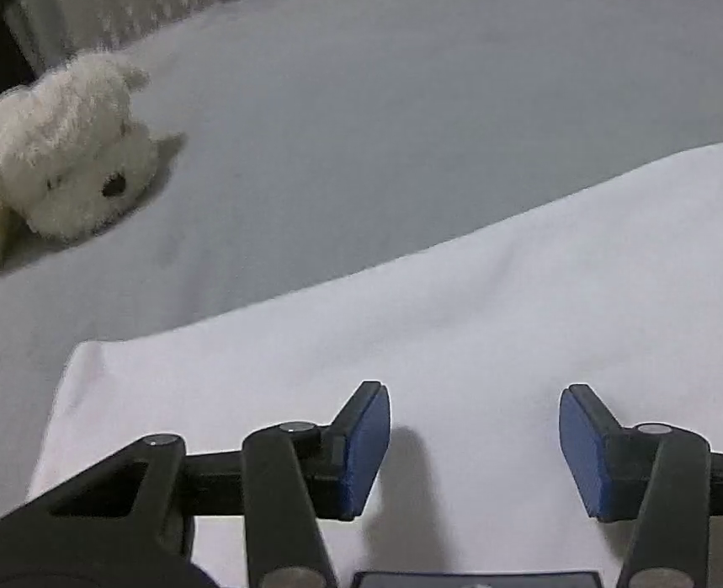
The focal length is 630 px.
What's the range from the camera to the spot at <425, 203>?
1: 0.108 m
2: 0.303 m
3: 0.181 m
2: 0.303 m
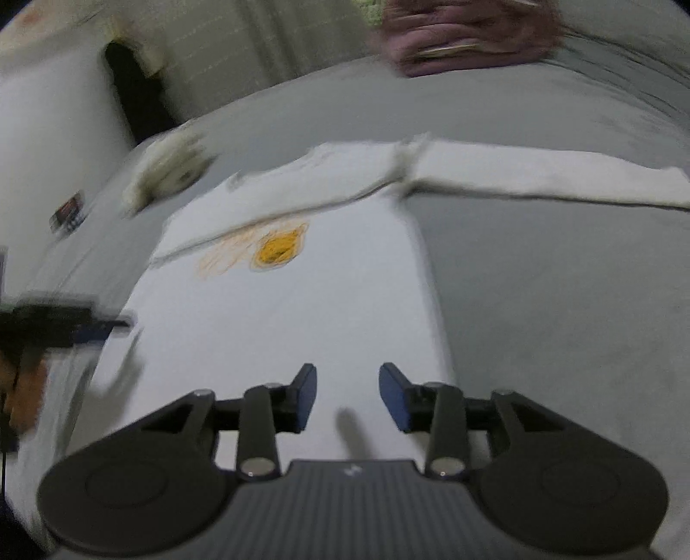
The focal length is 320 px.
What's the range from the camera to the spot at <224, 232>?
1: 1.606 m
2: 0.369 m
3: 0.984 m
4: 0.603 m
2: 0.369 m
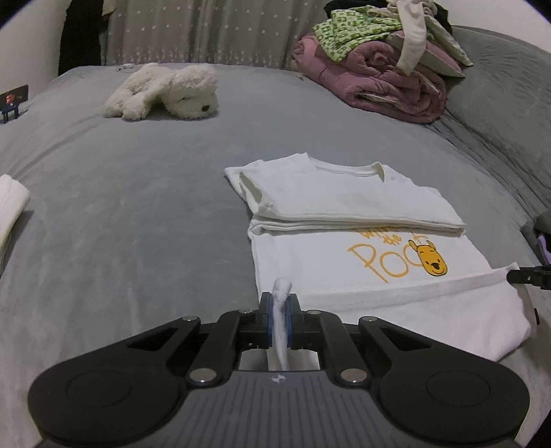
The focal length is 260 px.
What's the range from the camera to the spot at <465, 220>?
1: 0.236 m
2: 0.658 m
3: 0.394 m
3: 0.394 m
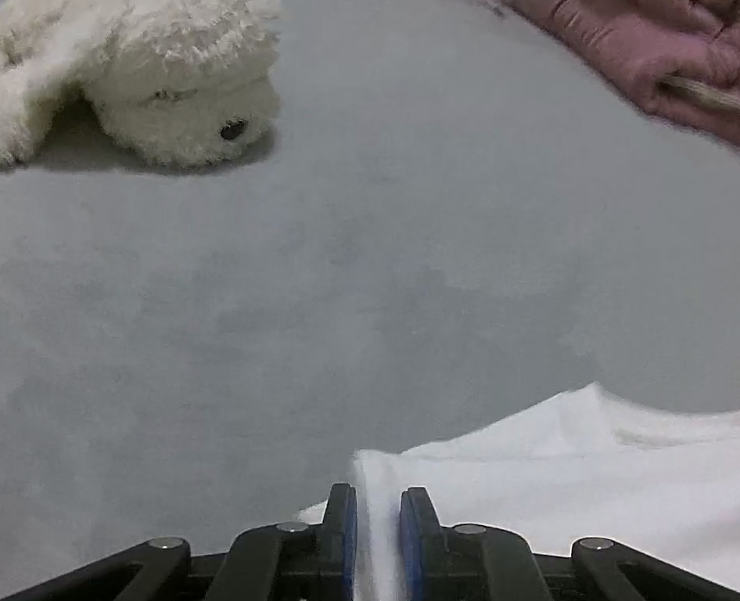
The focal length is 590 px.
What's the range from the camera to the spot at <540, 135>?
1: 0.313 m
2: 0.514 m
2: 0.514 m
